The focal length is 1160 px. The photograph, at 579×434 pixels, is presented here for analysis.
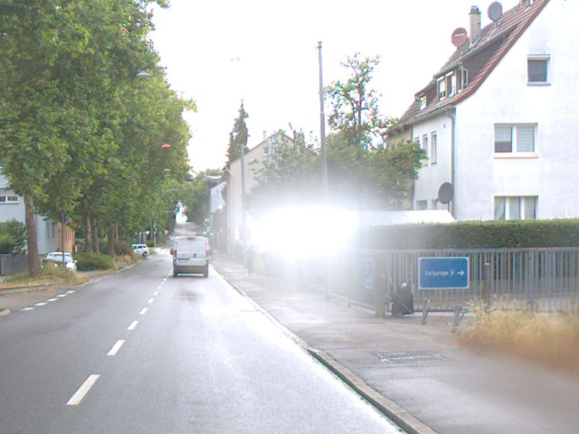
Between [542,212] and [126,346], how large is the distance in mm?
32305

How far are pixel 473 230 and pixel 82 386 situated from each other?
97.4 feet

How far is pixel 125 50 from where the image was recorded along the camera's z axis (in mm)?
49761

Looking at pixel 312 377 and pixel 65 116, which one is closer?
pixel 312 377

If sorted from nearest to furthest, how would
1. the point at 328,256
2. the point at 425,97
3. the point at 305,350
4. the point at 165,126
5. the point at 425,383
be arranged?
the point at 425,383 → the point at 305,350 → the point at 328,256 → the point at 425,97 → the point at 165,126

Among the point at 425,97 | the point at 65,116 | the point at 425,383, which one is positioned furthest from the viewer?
the point at 425,97

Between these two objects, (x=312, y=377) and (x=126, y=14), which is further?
(x=126, y=14)

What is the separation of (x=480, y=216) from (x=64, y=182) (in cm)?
1841

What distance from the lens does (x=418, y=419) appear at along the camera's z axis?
35.2ft

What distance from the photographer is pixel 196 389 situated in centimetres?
1349

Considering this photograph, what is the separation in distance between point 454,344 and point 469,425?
845 cm

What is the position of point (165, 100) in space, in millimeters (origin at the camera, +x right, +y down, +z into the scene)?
(-8207, -7340, 76690)

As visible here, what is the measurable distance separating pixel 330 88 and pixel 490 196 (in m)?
7.88

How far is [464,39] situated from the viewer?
197 ft

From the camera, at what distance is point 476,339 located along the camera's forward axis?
1731 centimetres

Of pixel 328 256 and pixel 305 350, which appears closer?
pixel 305 350

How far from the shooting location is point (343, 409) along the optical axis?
466 inches

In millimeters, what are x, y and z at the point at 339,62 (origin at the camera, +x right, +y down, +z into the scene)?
(2093, -6193, 49202)

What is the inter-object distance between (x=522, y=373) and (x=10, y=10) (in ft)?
62.1

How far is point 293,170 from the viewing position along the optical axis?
2138 inches

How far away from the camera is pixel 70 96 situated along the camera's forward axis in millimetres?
46529

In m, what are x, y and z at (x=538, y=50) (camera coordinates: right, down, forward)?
(10.19, -6.53, 48.74)

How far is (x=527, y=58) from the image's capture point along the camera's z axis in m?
48.8
